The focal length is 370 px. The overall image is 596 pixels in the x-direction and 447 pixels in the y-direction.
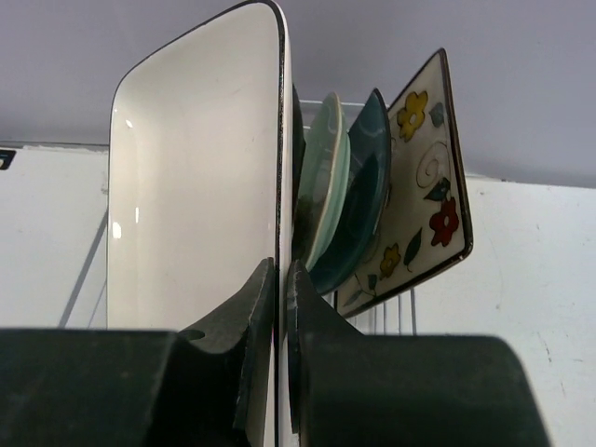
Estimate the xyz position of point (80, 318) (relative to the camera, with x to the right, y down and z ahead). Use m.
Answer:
(-0.252, 0.103, 0.417)

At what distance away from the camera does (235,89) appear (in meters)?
0.204

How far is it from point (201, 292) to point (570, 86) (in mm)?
438

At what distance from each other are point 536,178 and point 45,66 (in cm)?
66.4

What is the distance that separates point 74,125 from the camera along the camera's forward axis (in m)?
0.516

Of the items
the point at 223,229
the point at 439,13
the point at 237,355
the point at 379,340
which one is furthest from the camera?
the point at 439,13

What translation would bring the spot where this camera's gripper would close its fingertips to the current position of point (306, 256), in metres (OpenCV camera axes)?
(0.013, 0.006, 0.157)

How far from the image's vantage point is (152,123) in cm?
22.9

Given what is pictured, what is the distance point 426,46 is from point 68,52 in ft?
1.285

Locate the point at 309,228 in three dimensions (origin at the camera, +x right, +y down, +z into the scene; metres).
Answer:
(0.009, 0.000, 0.304)

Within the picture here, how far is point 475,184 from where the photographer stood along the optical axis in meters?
0.504

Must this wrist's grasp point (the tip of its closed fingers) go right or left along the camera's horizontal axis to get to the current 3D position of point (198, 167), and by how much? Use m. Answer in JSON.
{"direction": "left", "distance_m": 0.052}

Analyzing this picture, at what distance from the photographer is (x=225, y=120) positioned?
0.683 feet

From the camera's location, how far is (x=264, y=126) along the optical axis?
0.193 m

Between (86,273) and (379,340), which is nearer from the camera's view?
(379,340)

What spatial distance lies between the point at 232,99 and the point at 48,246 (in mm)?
386

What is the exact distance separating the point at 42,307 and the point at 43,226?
110 mm

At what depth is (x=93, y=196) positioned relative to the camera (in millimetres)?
489

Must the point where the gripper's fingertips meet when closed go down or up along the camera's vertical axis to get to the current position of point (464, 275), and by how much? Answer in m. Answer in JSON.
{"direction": "down", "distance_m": 0.040}

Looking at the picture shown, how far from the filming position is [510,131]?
45.6 centimetres

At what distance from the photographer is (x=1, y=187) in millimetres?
493

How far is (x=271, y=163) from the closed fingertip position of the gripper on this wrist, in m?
0.064

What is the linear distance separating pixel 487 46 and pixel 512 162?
0.203 metres

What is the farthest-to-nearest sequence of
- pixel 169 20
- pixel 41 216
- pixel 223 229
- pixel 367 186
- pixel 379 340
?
pixel 41 216, pixel 169 20, pixel 367 186, pixel 223 229, pixel 379 340

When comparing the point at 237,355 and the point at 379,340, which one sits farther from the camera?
the point at 237,355

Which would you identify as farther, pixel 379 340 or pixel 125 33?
pixel 125 33

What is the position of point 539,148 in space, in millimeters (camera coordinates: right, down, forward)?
(318, -106, 476)
